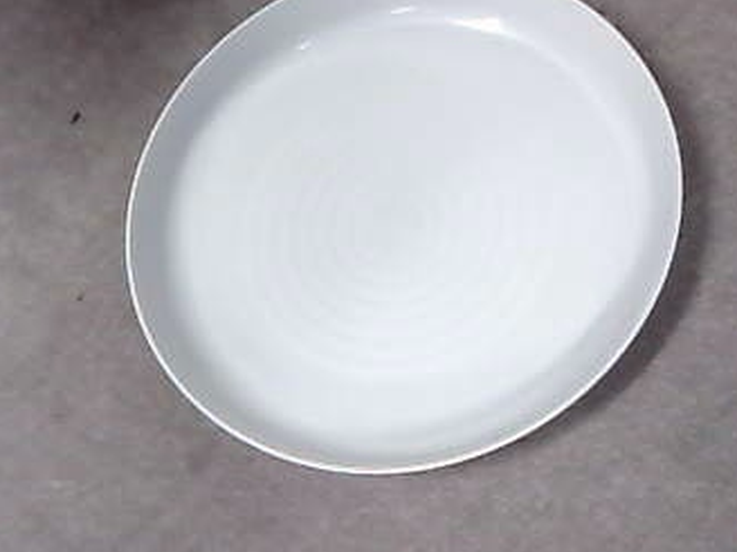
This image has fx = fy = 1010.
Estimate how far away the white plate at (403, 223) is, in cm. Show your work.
True size ≈ 18.6 cm
Edge pixels: (205, 413), (600, 18)
Size in the image = √((600 - 205)² + (413 - 18)²) = 559 px
Depth = focal length · true size / size in the image = 1010 · 18.6 / 559 = 33.6 cm
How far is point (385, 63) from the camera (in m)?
0.369
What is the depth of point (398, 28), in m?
0.370
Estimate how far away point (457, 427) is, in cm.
32.4
